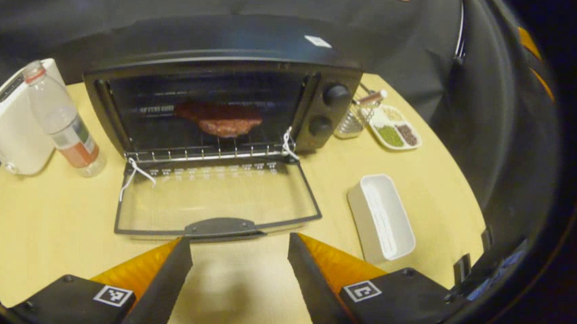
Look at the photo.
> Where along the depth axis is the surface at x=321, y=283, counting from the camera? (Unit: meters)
0.09 meters
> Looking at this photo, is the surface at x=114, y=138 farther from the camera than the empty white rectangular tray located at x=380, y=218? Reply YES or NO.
NO
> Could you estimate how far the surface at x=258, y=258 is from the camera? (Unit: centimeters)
25 centimeters
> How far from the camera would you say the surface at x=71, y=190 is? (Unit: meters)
0.21 meters
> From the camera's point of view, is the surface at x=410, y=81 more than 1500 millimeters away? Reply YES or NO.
NO
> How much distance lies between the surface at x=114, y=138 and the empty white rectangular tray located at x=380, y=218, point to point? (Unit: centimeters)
41 centimeters
